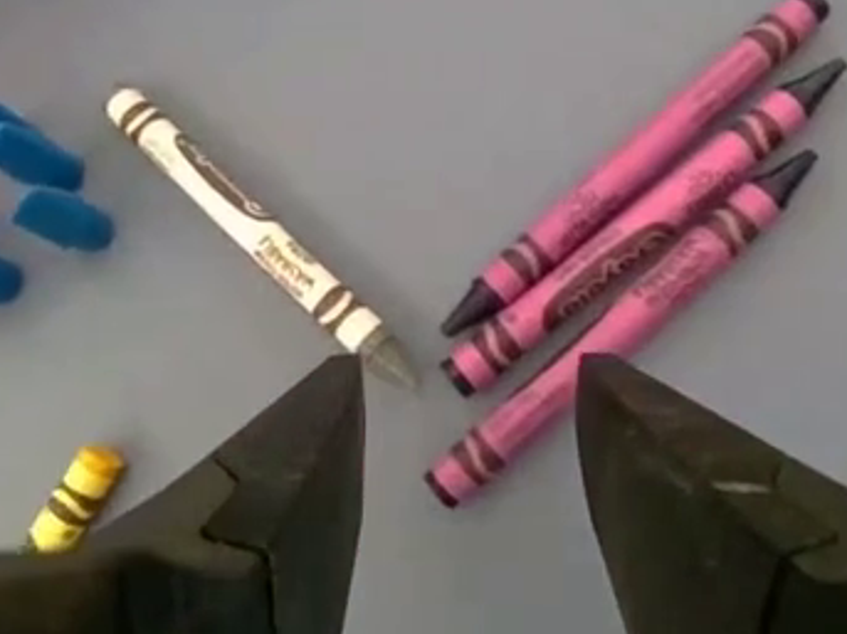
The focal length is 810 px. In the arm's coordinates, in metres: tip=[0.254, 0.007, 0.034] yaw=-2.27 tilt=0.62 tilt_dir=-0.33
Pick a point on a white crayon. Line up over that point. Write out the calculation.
White crayon: pixel (255, 240)
Where the gripper would land: (512, 403)
Gap right in the image: about -0.049 m
Gap up in the image: about 0.032 m
Image right, in the arm's axes = (cos(yaw), sin(yaw)) = (cos(-2.27), sin(-2.27)) = (-0.644, -0.765)
Image up, in the arm's axes = (-sin(yaw), cos(yaw)) = (0.765, -0.644)
Move = gap right * image right + gap up * image up = -0.049 * (-0.644, -0.765) + 0.032 * (0.765, -0.644) = (0.056, 0.017) m
New position = tip + move = (0.254, 0.007) + (0.056, 0.017) = (0.310, 0.024) m
Distance to move = sqrt(0.056^2 + 0.017^2) = 0.059 m
Lined up before the move (within 0.02 m)? 0.059 >= 0.02, so no
